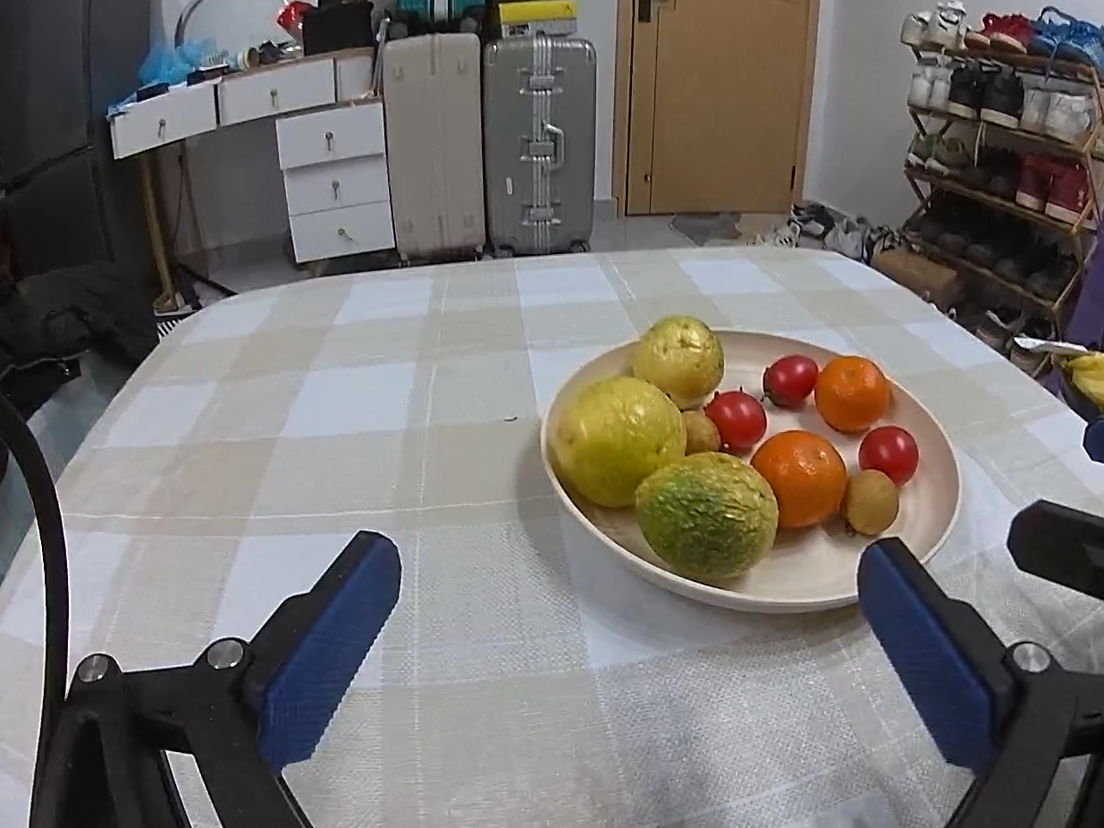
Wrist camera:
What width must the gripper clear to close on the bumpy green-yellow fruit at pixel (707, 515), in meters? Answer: About 0.047 m across.
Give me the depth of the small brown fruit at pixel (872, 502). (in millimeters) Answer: Roughly 208 mm.
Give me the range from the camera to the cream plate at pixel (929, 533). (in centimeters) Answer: The camera is 20.3 cm from the cream plate at pixel (929, 533).
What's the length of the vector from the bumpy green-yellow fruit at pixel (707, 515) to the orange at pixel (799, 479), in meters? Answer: Looks like 0.050 m.
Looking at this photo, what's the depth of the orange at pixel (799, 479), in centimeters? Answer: It's about 20.3 cm away.
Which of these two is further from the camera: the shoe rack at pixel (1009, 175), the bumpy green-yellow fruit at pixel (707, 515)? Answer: The shoe rack is farther.
